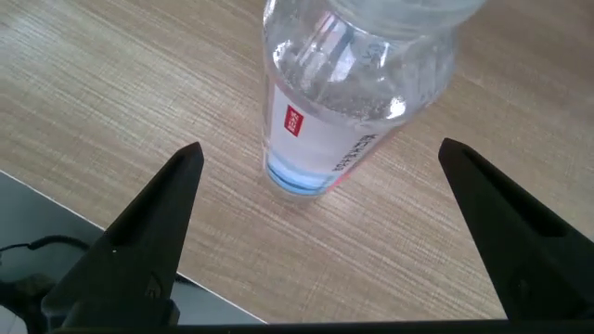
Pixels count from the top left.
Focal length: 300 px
Prompt: camera distance: the bottle near (x=357, y=69) less than the white label near (x=319, y=139)? Reply YES or NO.
Response: YES

Prompt: What is the Euclidean distance between the surface at (x=534, y=158) and the bottle near (x=357, y=69) in inches?
Response: Approximately 10.6 inches.

Prompt: Please tell me the depth of the surface at (x=277, y=18) as seen from the camera. In inches, please.
Response: I'd say 3.8 inches.

Prompt: Please tell me the depth of the surface at (x=320, y=40) as seen from the camera. In inches, please.
Response: Looks like 3.5 inches.

